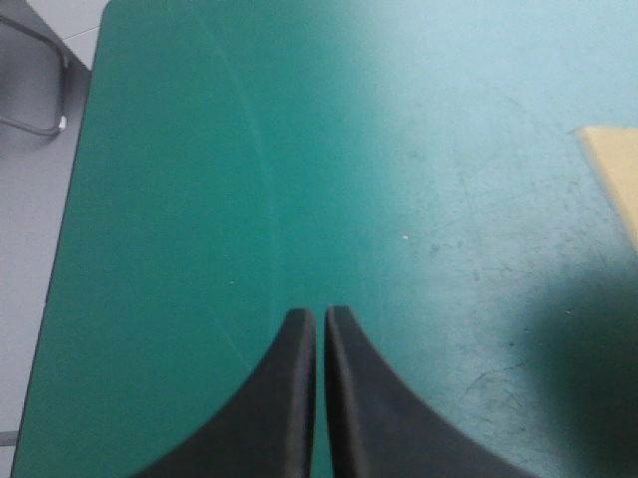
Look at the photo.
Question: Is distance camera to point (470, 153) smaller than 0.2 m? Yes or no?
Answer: No

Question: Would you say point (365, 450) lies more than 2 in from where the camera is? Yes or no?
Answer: Yes

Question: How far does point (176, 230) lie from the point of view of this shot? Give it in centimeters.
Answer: Roughly 40.6 cm from the viewpoint.

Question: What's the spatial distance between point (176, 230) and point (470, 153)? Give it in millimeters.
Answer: roughly 241 mm

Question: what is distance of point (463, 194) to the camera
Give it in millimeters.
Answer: Its depth is about 363 mm.

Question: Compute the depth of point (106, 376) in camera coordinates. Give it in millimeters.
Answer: The camera is 369 mm from point (106, 376).

